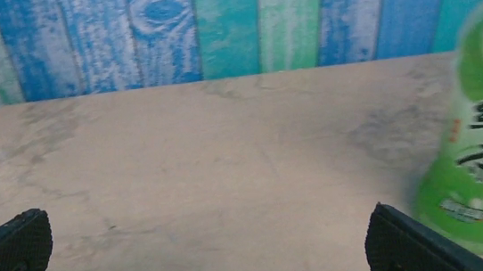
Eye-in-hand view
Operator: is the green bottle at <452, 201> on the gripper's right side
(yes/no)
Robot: Yes
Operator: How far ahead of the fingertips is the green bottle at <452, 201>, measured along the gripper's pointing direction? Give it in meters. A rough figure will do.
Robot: Roughly 0.12 meters.
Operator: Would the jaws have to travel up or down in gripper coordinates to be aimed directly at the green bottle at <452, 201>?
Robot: Down.
